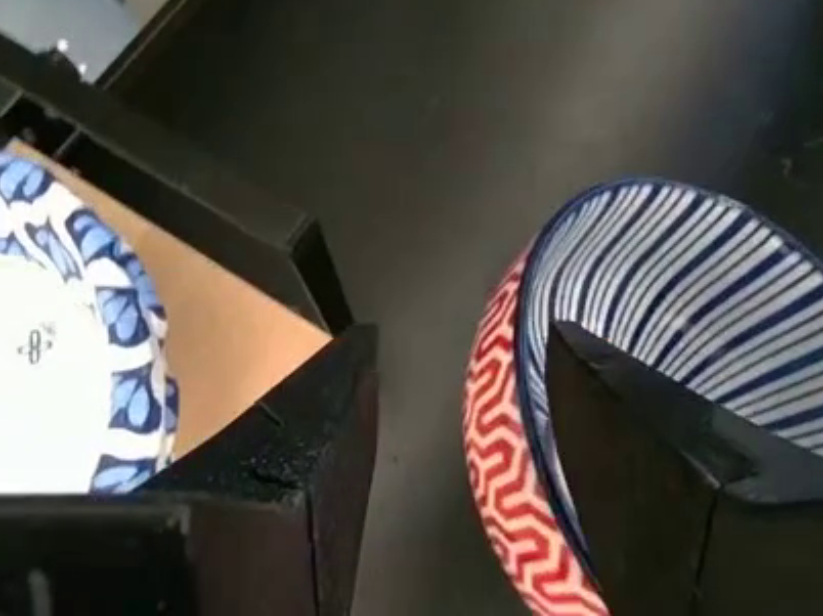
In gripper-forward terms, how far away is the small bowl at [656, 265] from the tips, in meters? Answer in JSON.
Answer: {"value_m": 0.074}
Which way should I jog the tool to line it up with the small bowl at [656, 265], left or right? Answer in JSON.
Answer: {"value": "right"}
